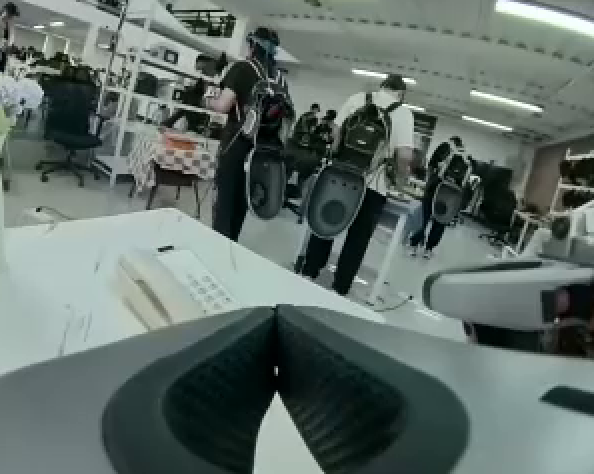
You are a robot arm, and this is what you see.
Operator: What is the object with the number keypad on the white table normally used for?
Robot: Making phone calls
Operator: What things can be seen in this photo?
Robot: There are a white table, a telephone, people wearing backpacks, an office chair, shelves, a checked cloth and ceiling lights.
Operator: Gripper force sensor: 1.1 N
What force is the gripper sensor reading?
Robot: The gripper force sensor reads 1.1 N.
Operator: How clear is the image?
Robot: The image is rather soft and grainy, with blurry detail in the background.
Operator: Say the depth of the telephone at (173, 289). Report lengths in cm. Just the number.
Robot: 46
